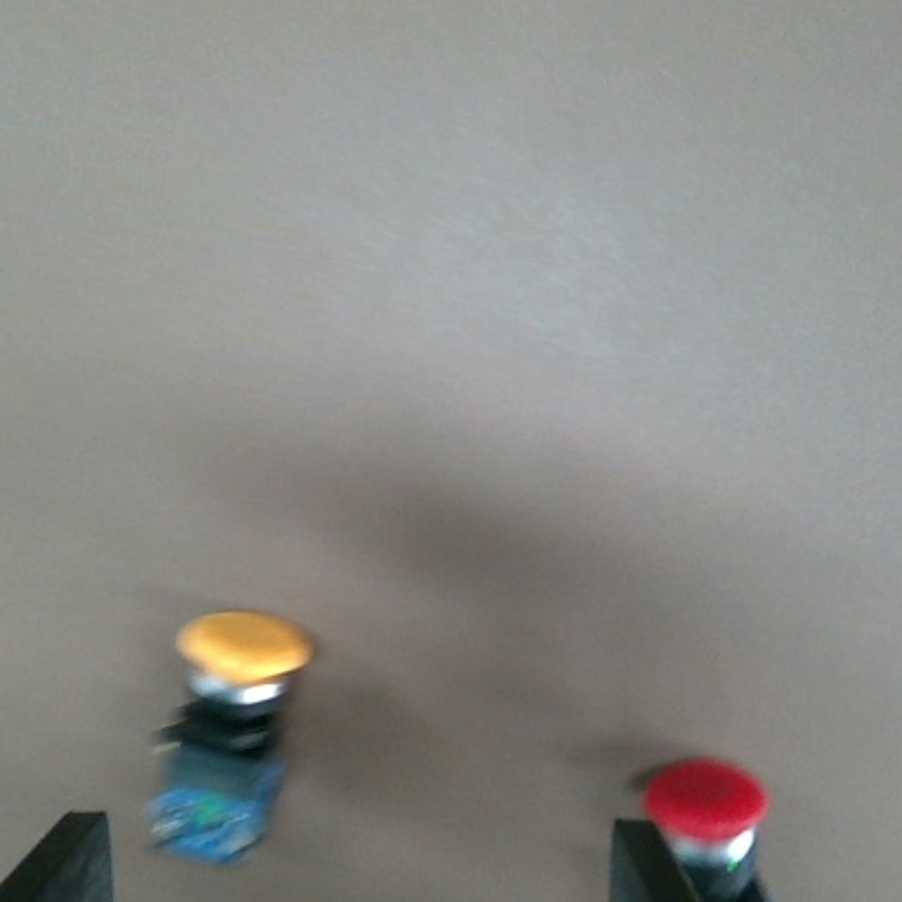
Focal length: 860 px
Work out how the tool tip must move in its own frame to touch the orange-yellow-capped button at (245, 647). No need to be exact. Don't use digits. Five centimetres to the left, one centimetre up, eleven centimetres forward
